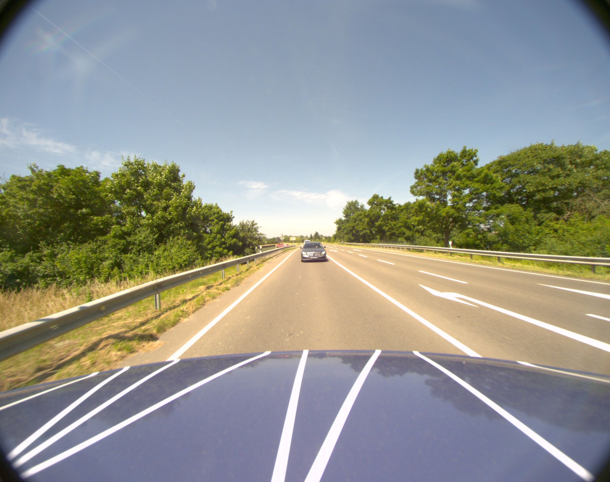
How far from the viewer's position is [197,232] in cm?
1875

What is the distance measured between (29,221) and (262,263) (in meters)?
11.8

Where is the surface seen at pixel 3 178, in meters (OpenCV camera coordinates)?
(-17.10, -3.65, 12.10)

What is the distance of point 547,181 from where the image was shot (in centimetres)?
1589

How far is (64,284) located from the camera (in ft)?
33.5

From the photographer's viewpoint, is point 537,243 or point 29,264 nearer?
point 29,264

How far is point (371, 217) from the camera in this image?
115ft

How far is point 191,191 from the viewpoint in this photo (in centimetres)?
1780

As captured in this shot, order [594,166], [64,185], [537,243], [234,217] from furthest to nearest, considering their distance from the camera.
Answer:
[234,217]
[594,166]
[537,243]
[64,185]

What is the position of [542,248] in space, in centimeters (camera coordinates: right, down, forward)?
(1487, 31, 1346)

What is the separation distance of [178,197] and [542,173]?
28.6 metres

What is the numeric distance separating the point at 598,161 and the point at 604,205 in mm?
3509

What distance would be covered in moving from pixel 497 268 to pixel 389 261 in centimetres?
590

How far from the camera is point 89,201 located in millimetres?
12293

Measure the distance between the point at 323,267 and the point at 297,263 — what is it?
3.21m

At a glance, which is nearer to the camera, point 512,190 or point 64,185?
point 64,185

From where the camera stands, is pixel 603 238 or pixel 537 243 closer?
pixel 603 238

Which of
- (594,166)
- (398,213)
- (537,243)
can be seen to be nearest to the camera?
(537,243)

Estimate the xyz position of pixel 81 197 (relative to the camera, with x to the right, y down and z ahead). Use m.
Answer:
(-12.78, -2.63, 12.19)

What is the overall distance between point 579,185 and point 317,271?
2083 centimetres

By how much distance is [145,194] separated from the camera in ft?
47.0

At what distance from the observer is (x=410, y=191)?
21.7 m

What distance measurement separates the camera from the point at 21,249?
1083 cm
